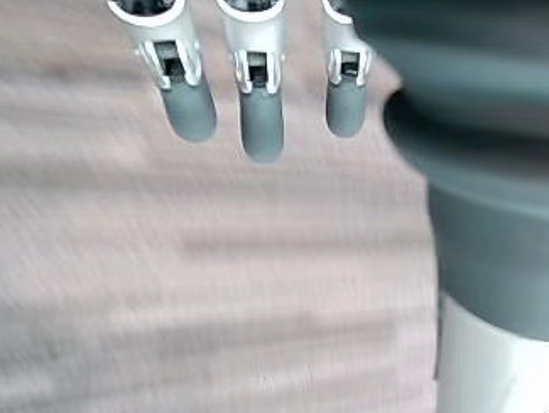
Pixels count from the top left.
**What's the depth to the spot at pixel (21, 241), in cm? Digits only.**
53.4

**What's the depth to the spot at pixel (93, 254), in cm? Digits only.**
55.9

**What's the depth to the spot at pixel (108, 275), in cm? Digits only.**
56.4

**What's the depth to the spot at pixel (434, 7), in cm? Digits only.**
5.7

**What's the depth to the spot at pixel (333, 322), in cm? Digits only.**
67.5

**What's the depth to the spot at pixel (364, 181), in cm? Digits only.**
69.5

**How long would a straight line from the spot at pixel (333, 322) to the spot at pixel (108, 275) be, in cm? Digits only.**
28.7

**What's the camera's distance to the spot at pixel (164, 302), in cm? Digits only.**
58.7

